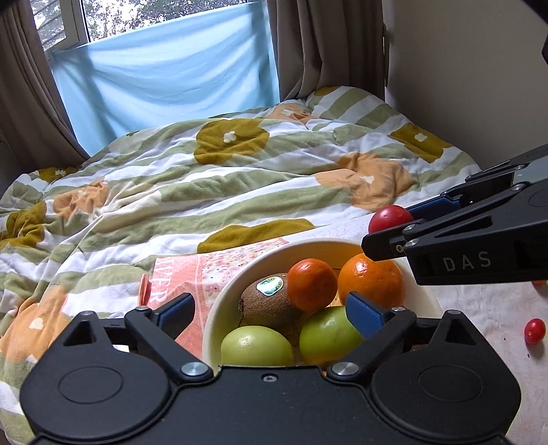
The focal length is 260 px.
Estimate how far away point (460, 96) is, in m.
0.728
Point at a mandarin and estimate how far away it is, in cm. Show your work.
Location: (312, 283)
Edges: (312, 258), (312, 313)
Size in the image = 313 − 258 = 55 px
Real size ≈ 4.0 cm
Distance = focal length × real size / size in the image = 260 × 4.0 / 55 = 18.9 cm
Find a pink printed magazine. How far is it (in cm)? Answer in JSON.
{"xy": [177, 283], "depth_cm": 27.0}
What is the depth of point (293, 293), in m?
0.181
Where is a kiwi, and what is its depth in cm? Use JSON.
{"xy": [266, 301], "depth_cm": 19.5}
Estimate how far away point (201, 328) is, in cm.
23.0
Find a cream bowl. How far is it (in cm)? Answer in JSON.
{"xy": [219, 308], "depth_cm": 20.6}
